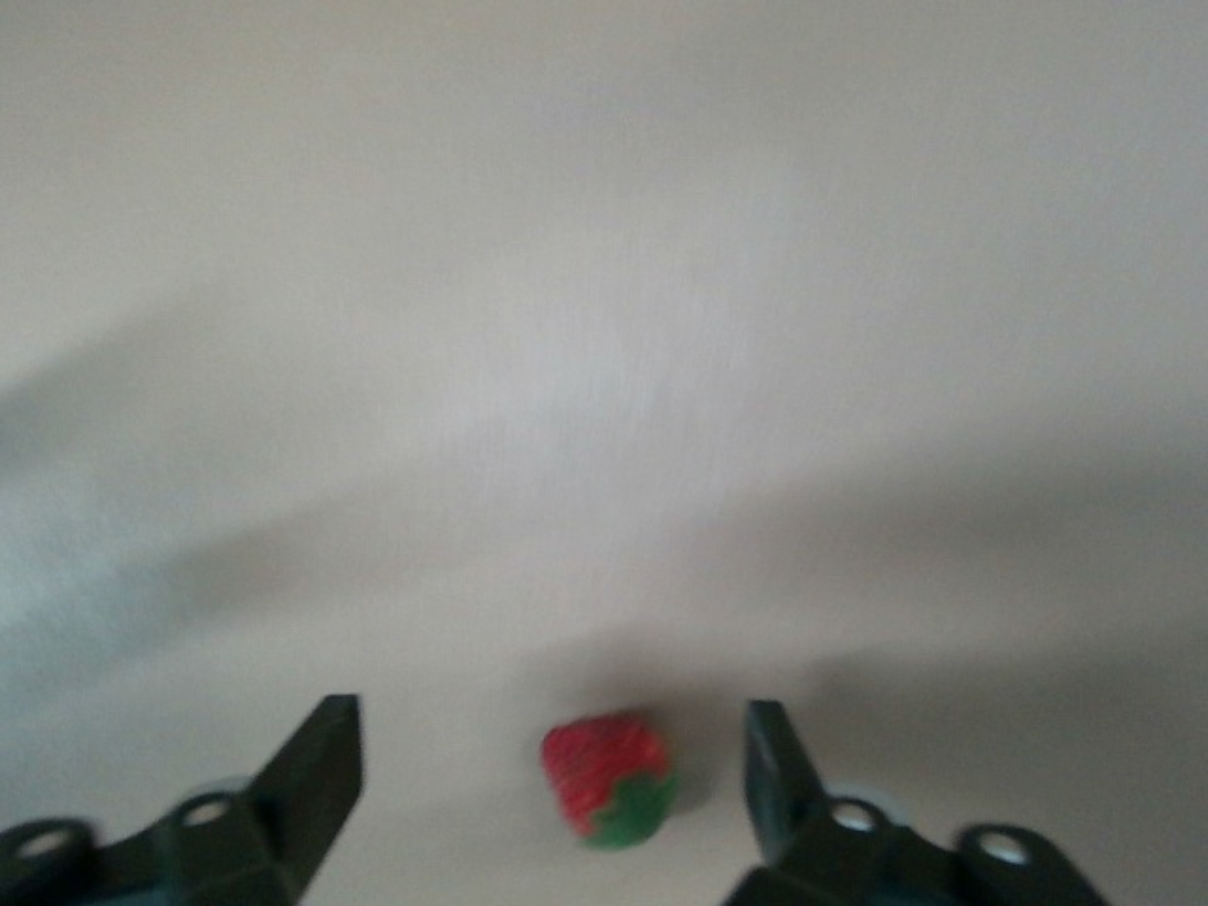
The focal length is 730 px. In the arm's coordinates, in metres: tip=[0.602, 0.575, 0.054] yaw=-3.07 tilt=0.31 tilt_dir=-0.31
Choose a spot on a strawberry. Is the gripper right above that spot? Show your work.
Strawberry: pixel (606, 763)
Spot straight below the gripper: (621, 660)
Error right in the picture ≈ 0.000 m
Error up in the picture ≈ -0.023 m
Picture right, in the arm's axes = (cos(yaw), sin(yaw)) = (cos(-3.07), sin(-3.07)) = (-0.997, -0.072)
Picture up, in the arm's axes = (-sin(yaw), cos(yaw)) = (0.072, -0.997)
Move = error right · picture right + error up · picture up = 0.000 · (-0.997, -0.072) + (-0.023) · (0.072, -0.997) = (-0.002, 0.023) m
Goal = tip + move = (0.602, 0.575) + (-0.002, 0.023) = (0.600, 0.598) m
Distance to move = √((-0.002)² + 0.023²) = 0.023 m
Lined up (within 0.02 m)? 0.023 ≥ 0.02, so no
